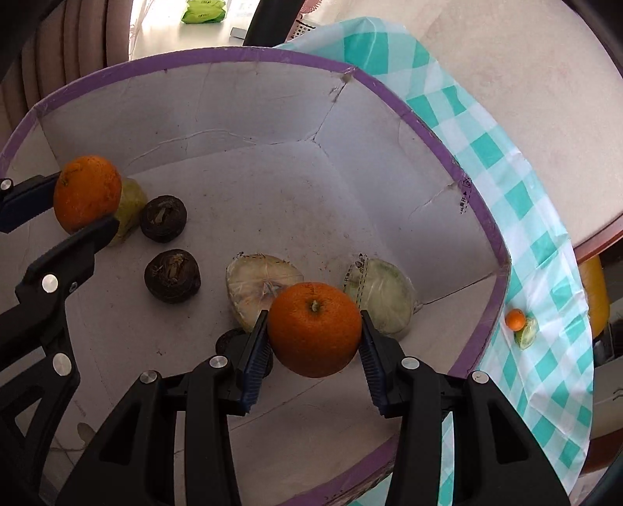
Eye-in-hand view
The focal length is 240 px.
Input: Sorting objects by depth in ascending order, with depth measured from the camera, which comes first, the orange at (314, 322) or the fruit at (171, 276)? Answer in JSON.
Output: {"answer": "the orange"}
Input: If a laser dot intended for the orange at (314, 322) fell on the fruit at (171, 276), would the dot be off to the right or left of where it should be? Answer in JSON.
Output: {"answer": "left"}
